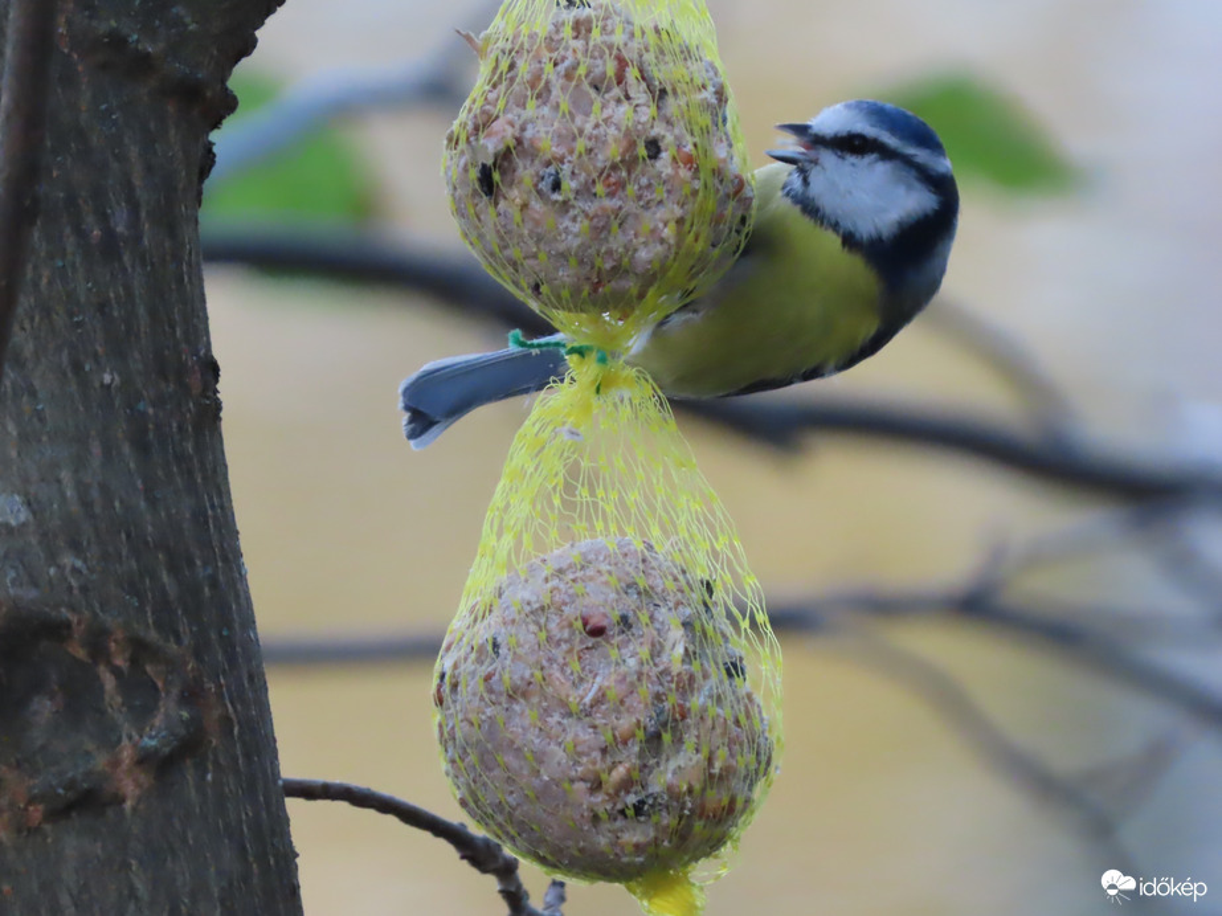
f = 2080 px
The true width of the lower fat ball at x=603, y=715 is 6.2 cm.
